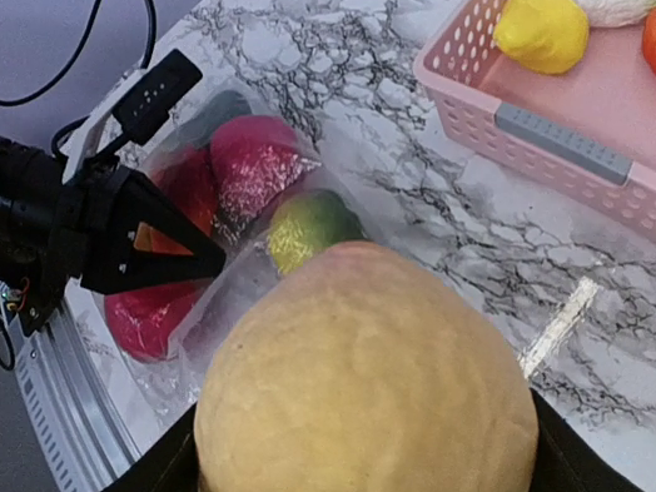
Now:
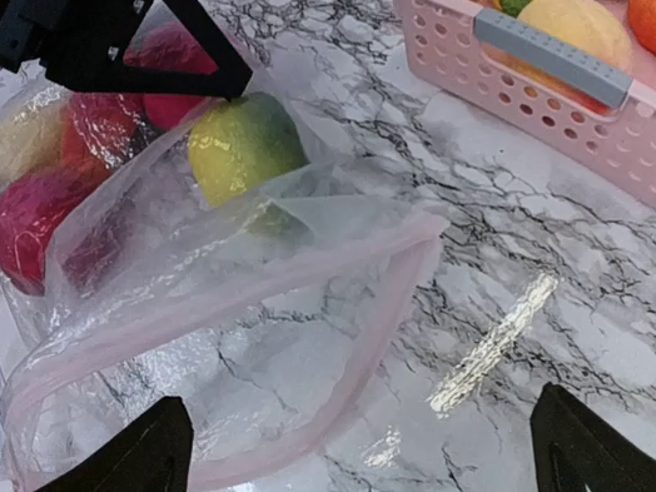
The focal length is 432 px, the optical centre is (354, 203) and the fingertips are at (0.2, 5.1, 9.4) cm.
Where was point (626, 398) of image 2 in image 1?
[637, 415]
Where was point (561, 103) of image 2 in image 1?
[576, 174]
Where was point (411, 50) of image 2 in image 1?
[445, 122]
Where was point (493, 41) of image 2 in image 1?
[513, 133]
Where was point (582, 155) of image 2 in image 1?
[600, 207]
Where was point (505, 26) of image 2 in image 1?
[521, 122]
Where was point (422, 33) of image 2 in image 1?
[453, 112]
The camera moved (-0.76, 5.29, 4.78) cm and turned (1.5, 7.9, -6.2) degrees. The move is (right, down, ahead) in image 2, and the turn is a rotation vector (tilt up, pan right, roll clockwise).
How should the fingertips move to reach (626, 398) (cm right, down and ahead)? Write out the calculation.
In image 1: (637, 415)
Lens distortion: too large to triangulate
Estimated depth ≈ 16.9 cm
Right of the camera ≈ 13.5 cm
Down from the camera ≈ 9.7 cm
Offset = (right, down, depth) - fingertips = (13.5, 9.7, 16.9) - (0.2, 5.1, 9.4) = (13.3, 4.6, 7.5) cm
Would the fingertips close on that exact spot? no
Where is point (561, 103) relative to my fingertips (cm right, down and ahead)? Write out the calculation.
In image 1: (576, 174)
Lens distortion: too large to triangulate
Estimated depth ≈ 20.5 cm
Right of the camera ≈ 10.9 cm
Down from the camera ≈ -5.2 cm
Offset = (right, down, depth) - fingertips = (10.9, -5.2, 20.5) - (0.2, 5.1, 9.4) = (10.7, -10.3, 11.1) cm
Would the fingertips close on that exact spot? no
